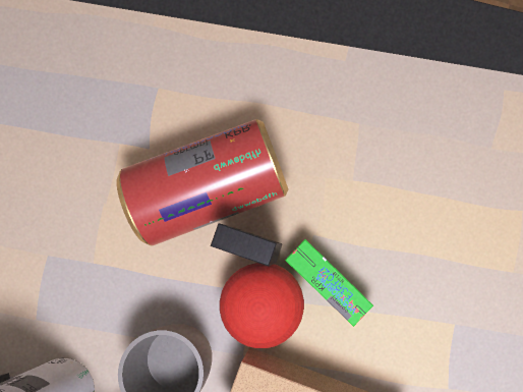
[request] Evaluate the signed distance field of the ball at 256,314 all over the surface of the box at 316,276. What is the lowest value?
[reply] 0.5 cm.
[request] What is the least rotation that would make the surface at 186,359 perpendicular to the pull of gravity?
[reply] 0 degrees.
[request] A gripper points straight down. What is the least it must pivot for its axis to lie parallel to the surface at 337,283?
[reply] 90 degrees.
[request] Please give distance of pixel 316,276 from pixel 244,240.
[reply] 8.5 cm.
